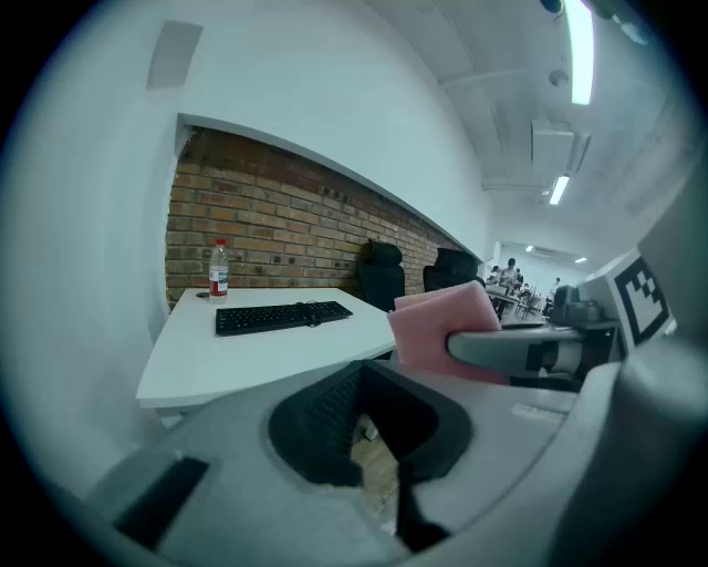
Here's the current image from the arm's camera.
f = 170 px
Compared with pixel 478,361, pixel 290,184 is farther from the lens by 62.0 centimetres.
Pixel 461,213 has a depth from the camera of 188.8 centimetres.
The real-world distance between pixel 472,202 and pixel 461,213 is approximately 60.8 centimetres.
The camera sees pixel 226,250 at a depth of 62.1 centimetres.
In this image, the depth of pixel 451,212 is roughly 166.5 centimetres.
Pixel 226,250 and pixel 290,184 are 44.0 centimetres apart.
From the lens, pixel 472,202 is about 214.9 centimetres away.
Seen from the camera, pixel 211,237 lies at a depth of 56.7 centimetres.
